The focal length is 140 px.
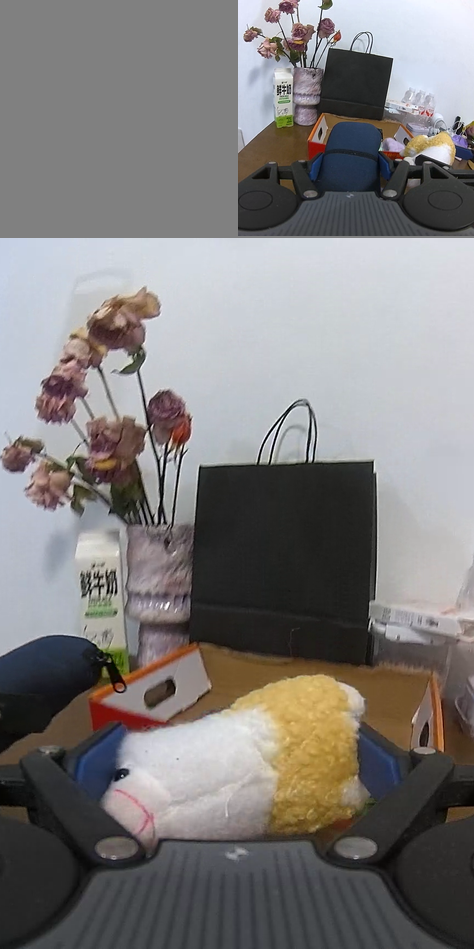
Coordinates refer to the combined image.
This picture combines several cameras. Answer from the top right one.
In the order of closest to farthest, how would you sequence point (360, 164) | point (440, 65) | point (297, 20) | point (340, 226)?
point (340, 226) < point (360, 164) < point (297, 20) < point (440, 65)

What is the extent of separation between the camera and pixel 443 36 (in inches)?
21.00

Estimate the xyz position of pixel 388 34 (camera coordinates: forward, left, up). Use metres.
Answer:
(0.540, -0.156, 0.394)

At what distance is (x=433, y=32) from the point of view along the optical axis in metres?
0.530

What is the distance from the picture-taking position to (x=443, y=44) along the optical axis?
550mm

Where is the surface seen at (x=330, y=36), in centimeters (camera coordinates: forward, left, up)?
(52.5, 11.0, 36.9)

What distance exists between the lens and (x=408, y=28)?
528mm

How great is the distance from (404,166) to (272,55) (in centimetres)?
50.9

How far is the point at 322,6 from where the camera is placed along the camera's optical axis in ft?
0.924

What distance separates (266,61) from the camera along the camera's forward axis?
1.767ft

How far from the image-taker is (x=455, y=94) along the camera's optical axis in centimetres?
65.1

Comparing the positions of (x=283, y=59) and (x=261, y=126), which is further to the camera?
(x=261, y=126)

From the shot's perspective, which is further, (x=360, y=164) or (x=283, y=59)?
(x=283, y=59)

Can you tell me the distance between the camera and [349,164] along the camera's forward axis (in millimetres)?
121

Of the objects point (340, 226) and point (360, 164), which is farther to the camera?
point (360, 164)

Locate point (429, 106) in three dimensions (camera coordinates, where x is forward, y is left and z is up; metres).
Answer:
(0.628, -0.385, 0.063)

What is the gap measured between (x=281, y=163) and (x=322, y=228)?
0.337 m

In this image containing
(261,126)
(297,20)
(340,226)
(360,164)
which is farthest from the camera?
(261,126)

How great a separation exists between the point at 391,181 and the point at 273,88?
520 mm

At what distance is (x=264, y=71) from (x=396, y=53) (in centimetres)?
67.0

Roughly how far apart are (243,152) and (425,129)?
72.0 centimetres

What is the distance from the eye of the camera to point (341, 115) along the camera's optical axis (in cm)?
53.7

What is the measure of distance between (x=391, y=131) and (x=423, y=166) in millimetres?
487
